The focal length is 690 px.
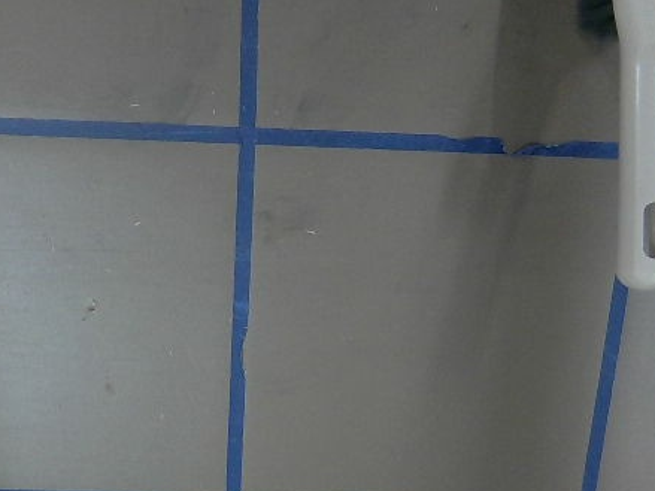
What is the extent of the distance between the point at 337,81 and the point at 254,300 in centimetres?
14.0

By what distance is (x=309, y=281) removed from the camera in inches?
16.84

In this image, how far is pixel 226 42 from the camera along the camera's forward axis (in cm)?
40.1

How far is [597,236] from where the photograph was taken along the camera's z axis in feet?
1.446

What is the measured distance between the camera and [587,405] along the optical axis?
0.458 metres

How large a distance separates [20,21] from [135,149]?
0.095 meters

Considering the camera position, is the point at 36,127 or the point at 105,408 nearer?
the point at 36,127

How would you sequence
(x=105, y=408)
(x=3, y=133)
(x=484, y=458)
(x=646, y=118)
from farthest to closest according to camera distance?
(x=484, y=458)
(x=105, y=408)
(x=3, y=133)
(x=646, y=118)

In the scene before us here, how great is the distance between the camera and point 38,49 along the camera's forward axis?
0.392 metres

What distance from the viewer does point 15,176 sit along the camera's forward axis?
401 mm

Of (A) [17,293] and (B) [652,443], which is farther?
(B) [652,443]

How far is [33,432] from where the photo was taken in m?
0.426

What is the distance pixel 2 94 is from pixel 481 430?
36.1 centimetres

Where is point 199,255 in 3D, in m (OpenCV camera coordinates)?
(-0.078, 0.006, 0.419)

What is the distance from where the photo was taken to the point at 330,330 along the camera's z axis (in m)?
0.434

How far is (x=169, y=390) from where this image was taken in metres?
0.430

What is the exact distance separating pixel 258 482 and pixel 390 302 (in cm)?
14.7

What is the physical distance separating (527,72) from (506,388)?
195 mm

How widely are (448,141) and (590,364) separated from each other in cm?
17.2

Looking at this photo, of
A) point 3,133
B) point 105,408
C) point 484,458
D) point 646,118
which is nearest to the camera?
point 646,118

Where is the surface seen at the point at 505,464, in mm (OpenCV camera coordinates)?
(117, 145, 460)

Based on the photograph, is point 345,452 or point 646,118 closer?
point 646,118

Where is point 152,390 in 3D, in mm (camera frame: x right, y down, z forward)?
(-111, 92, 429)
